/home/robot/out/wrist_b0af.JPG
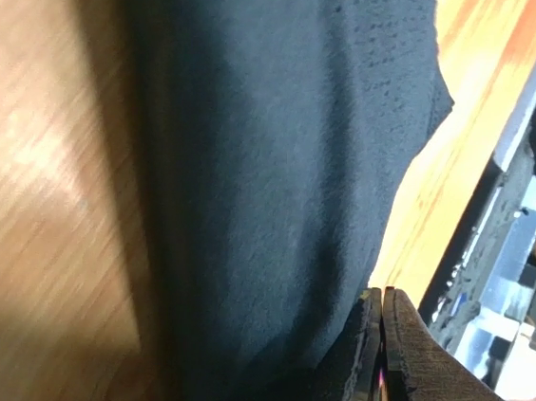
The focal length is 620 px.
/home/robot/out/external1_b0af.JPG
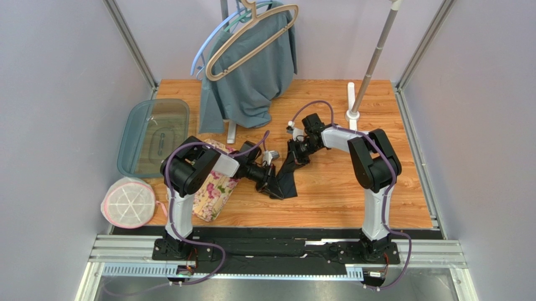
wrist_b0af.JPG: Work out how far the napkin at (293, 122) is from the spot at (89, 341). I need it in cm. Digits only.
3.4
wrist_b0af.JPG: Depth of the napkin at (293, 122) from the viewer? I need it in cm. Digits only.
7.4
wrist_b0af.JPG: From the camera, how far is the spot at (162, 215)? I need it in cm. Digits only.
7.4
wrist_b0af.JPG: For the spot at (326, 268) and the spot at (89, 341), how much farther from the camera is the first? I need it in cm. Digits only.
2.7
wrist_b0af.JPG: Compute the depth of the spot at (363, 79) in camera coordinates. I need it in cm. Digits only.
9.3
